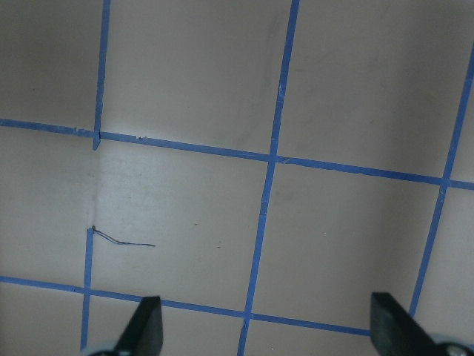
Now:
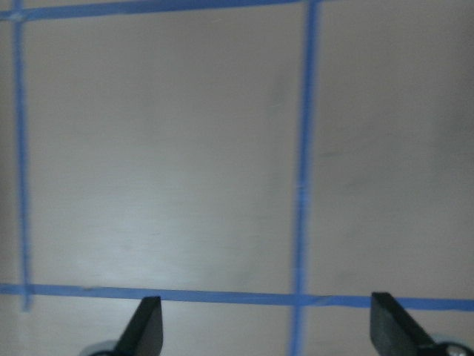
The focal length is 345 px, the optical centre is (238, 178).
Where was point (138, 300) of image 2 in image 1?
[172, 149]
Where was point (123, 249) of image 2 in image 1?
[167, 114]
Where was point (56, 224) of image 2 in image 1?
[125, 93]
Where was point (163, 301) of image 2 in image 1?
[188, 151]
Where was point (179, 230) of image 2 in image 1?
[205, 106]
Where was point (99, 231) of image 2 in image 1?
[153, 101]
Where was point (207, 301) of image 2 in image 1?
[216, 154]
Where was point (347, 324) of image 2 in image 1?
[299, 176]
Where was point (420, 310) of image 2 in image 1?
[343, 172]
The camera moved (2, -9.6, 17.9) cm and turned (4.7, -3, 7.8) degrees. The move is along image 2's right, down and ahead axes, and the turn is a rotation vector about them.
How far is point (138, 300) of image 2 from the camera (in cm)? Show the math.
Same point in image 1: (172, 149)
Lens distortion: small
Corrected for the turn = (172, 149) rotated by (-4.7, 3, -7.8) degrees = (189, 185)
Disparity in y = 185 − 300 = -115 px
Pixels from centre = 185 − 178 = 7 px
Depth = (focal length × move down − pixels from centre × move ahead) ÷ disparity = (345 × (-9.6) − 7 × 17.9) ÷ (-115) = (-3312 − 125.3) ÷ (-115) = -3437.3 ÷ (-115) = 29.9 cm
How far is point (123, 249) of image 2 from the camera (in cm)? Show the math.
Same point in image 1: (167, 114)
Lens distortion: small
Corrected for the turn = (167, 114) rotated by (-4.7, 3, -7.8) degrees = (180, 152)
Disparity in y = 152 − 249 = -97 px
Pixels from centre = 152 − 178 = -26 px
Depth = (focal length × move down − pixels from centre × move ahead) ÷ disparity = (345 × (-9.6) − (-26) × 17.9) ÷ (-97) = (-3312 − (-465.4)) ÷ (-97) = -2846.6 ÷ (-97) = 29.3 cm
